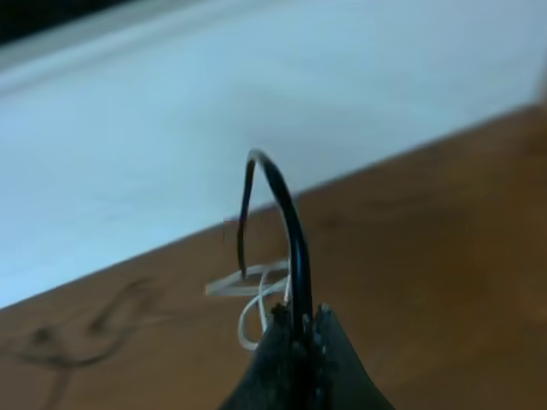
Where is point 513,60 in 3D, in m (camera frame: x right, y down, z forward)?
(0.401, -0.242, 0.605)

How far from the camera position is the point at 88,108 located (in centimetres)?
45.8

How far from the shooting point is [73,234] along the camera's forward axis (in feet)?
1.991

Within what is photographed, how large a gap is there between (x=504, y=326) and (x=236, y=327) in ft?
1.266

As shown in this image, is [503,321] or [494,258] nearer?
[503,321]

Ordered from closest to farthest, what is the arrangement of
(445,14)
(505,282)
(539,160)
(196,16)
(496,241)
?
(196,16) → (445,14) → (505,282) → (496,241) → (539,160)

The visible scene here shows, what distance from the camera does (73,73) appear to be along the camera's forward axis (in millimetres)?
425

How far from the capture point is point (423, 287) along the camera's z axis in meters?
0.558

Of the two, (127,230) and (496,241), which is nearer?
(496,241)

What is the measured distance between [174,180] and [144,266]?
195mm

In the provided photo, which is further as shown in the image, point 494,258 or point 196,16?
point 494,258

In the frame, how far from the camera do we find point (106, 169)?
1.745 ft

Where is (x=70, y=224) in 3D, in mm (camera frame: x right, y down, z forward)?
(-306, 30, 591)

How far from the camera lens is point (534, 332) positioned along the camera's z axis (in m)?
0.492

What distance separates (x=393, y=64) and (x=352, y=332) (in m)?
0.395

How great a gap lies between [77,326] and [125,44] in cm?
47.0

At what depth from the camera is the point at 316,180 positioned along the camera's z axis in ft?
2.263

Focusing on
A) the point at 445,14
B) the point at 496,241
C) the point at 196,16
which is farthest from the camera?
the point at 496,241

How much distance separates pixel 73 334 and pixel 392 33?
67.7cm

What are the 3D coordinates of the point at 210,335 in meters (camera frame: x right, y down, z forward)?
(-0.095, 0.202, 0.590)

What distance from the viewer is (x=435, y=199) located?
2.083ft

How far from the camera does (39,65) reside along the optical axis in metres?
0.414

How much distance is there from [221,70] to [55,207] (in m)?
0.309
